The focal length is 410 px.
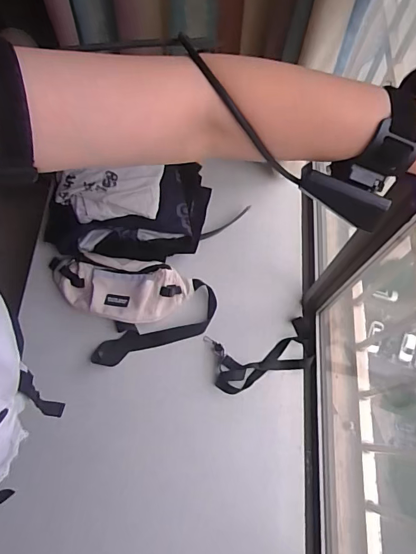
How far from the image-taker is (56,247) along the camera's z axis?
1.016m

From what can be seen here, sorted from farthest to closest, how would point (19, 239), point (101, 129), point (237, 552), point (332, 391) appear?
point (19, 239), point (332, 391), point (237, 552), point (101, 129)

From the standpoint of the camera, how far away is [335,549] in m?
0.849

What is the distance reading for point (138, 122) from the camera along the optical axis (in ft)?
0.853

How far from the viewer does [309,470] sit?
91.6 centimetres

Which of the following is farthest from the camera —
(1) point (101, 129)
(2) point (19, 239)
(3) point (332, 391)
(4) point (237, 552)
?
(2) point (19, 239)

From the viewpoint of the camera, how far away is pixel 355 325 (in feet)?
3.351

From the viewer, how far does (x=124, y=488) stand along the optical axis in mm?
868

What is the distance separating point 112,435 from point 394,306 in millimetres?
718

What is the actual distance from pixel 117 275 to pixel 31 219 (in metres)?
0.621

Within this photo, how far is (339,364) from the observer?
0.974m

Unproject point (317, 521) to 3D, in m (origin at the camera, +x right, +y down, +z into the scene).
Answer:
(0.235, 0.523, 0.875)

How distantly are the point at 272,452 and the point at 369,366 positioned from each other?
1.000 feet

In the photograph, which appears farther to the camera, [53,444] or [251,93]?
[53,444]

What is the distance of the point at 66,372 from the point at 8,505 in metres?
0.272

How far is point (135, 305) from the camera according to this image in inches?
37.85

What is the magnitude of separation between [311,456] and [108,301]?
0.591m

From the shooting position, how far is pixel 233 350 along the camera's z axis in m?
0.994

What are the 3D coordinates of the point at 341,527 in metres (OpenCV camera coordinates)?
(0.285, 0.535, 0.873)

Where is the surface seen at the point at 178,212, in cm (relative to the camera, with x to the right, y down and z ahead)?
(-7.5, -16.3, 103.3)

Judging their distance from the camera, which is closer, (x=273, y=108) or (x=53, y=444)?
(x=273, y=108)

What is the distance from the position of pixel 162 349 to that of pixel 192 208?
37.2cm

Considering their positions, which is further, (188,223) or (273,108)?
(188,223)
